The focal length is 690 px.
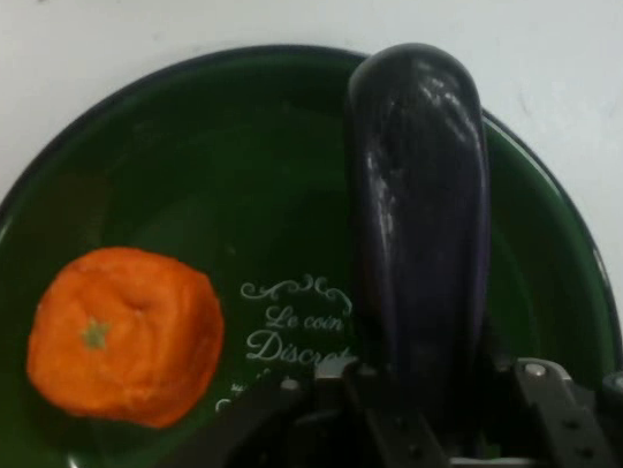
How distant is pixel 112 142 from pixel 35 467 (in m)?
0.114

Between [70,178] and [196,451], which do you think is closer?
[196,451]

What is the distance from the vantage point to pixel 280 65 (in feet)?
0.808

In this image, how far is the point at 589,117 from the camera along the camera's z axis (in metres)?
0.259

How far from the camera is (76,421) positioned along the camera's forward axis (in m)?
0.245

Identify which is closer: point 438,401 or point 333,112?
point 438,401

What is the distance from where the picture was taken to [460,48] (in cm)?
26.4

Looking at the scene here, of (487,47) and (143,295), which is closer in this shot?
(143,295)

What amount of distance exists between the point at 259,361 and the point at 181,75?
10.5 cm

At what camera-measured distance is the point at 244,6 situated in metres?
0.267

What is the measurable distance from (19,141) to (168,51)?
65 millimetres

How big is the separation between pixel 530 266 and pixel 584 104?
0.065 metres

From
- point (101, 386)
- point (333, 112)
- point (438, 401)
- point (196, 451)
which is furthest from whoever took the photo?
point (333, 112)

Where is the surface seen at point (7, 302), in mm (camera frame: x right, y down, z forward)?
(-104, 23, 241)

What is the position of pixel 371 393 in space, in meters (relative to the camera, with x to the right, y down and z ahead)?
(0.011, 0.029, 0.128)

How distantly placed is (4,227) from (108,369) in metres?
0.065

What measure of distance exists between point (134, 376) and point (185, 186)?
2.92 inches

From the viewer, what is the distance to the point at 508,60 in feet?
0.862

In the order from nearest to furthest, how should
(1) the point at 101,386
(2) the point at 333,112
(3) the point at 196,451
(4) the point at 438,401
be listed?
(3) the point at 196,451 → (4) the point at 438,401 → (1) the point at 101,386 → (2) the point at 333,112

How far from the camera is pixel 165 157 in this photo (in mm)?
254

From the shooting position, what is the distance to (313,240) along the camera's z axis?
0.829 feet

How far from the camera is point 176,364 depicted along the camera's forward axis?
0.220m

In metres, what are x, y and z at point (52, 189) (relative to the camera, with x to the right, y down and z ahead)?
(-0.090, -0.015, 0.243)
